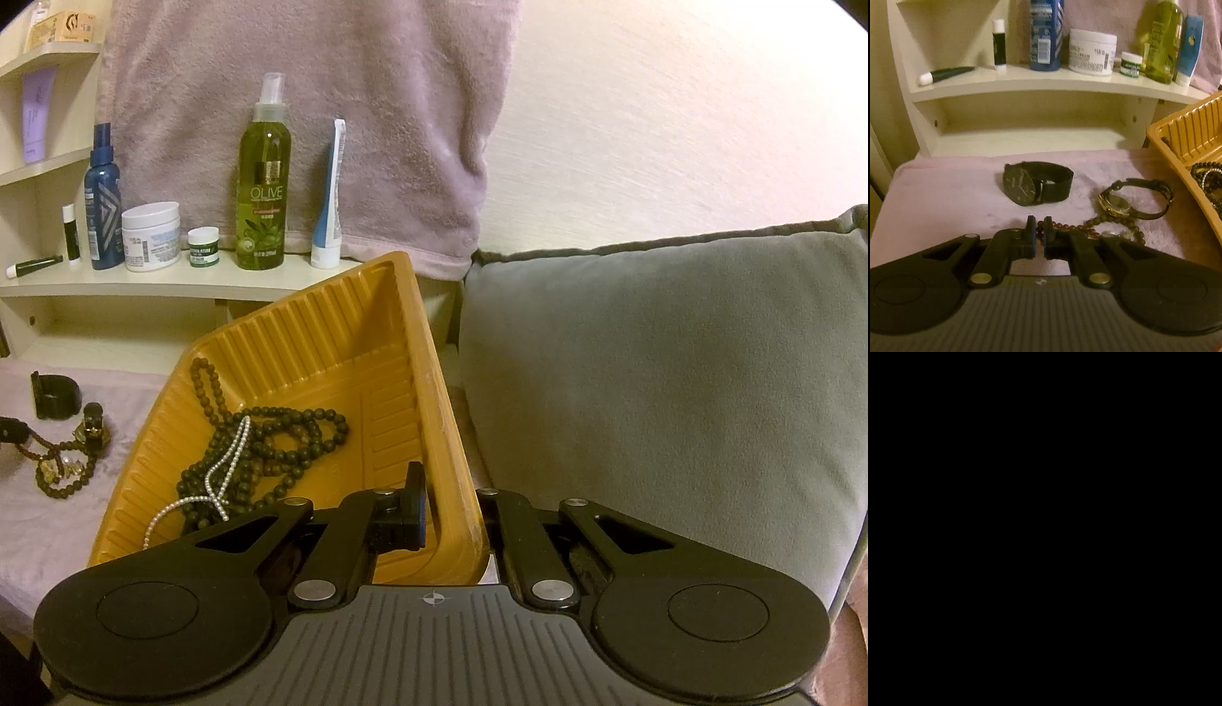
Query: How far does the tilted orange tray at (x=348, y=348) lie from the point of view of this shot?
Result: 12.5 inches.
Query: How far from the tilted orange tray at (x=348, y=348) is the grey cushion at (x=651, y=369)?
Result: 8.8 inches.
Query: 6 inches: is the green olive spray bottle at (x=264, y=179) farther than that from the camera? True or false?
Result: True.
Query: Which of the two, the pink towel hangs at (x=305, y=109) or the surface at (x=285, y=256), is further from the camera?
Result: The surface at (x=285, y=256).
Query: Find the depth of the grey cushion at (x=651, y=369).
Result: 7.6 inches.
Query: Find the distance between the surface at (x=718, y=109) and the camera.
Result: 13.3 inches.
Query: 4 inches: is the surface at (x=636, y=404) farther than that from the camera? True or false?
Result: True.
Query: how much further is the surface at (x=333, y=358) than the surface at (x=502, y=691) from the cam
Result: 11.3 inches.
